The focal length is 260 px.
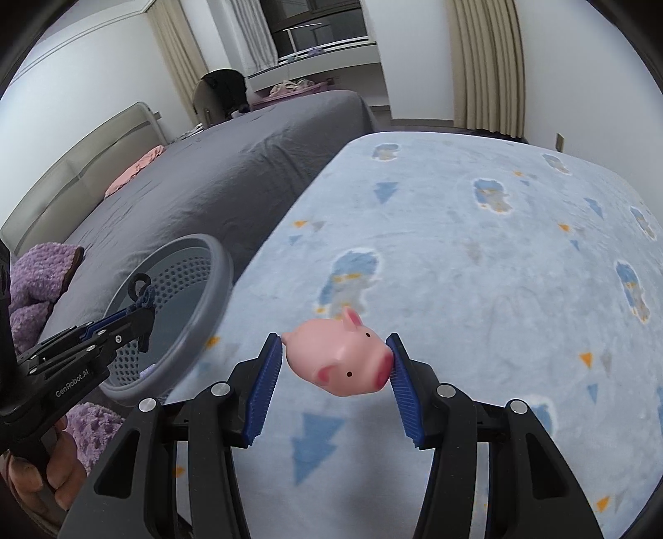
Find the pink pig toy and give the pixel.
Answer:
[340, 361]

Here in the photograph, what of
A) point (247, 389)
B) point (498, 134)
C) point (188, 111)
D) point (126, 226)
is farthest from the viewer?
point (188, 111)

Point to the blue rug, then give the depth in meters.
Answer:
[456, 249], 0.230 meters

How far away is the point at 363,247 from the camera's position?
260mm

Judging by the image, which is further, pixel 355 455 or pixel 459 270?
pixel 459 270

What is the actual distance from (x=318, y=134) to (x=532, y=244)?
77.7 centimetres

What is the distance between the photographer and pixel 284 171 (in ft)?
2.203

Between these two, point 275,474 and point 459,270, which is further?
point 459,270

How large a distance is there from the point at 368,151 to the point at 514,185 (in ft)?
0.865

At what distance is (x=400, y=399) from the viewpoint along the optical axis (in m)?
0.088

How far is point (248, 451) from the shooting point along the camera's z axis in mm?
151

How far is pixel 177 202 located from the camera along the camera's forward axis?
0.470 m

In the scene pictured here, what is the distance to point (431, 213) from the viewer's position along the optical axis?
0.272 m

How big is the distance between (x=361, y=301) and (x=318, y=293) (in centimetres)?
4.2

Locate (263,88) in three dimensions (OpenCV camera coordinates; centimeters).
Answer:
(-72.1, -200.3, 198.6)

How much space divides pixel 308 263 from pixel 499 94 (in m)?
1.884

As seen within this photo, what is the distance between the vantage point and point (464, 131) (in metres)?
1.422

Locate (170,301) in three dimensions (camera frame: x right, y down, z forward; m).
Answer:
(-0.297, 0.033, 0.398)

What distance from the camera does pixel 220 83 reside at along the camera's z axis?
54.53 inches
